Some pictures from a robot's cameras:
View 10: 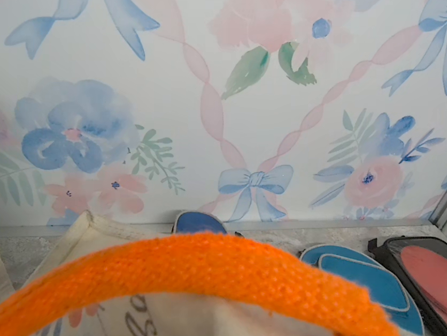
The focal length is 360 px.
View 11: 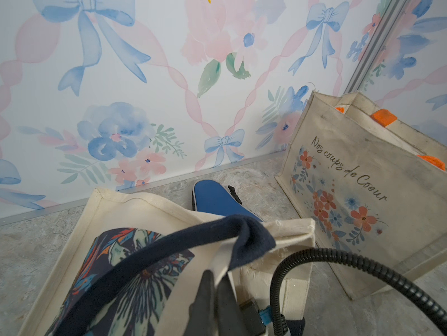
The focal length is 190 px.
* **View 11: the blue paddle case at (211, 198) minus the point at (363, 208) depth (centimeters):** 11
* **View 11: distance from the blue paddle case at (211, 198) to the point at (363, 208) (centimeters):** 31
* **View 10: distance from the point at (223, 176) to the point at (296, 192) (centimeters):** 16
